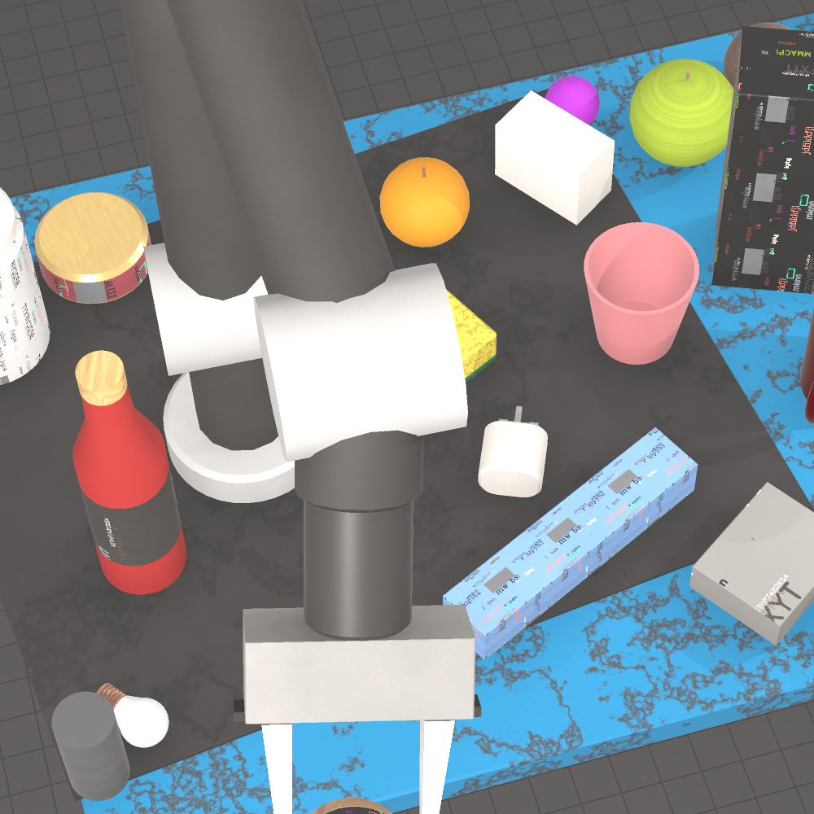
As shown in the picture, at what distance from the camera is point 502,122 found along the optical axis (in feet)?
5.885

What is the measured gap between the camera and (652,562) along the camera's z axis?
1652 mm

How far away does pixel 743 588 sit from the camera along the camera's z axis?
5.265 feet

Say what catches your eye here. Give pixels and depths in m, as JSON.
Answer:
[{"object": "cylinder", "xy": [91, 746], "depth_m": 1.499}, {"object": "can", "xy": [93, 247], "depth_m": 1.771}]

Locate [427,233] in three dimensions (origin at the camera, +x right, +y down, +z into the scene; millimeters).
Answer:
(15, -129, 1769)

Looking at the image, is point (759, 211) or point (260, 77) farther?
point (759, 211)

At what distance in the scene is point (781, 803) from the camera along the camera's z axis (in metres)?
2.350

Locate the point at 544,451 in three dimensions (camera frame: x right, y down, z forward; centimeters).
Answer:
(9.6, 3.1, 167.1)

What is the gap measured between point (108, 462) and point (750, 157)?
495 mm

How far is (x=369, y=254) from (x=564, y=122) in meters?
0.606

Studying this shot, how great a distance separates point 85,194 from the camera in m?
1.799

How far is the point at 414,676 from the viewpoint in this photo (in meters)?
1.260

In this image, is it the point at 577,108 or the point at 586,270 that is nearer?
the point at 586,270

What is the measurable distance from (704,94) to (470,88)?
3.604 feet

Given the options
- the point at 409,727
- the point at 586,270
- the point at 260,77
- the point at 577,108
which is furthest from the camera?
the point at 577,108

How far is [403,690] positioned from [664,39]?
1.775m

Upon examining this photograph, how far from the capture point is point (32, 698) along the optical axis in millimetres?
2435

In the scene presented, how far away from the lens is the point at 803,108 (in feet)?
5.268
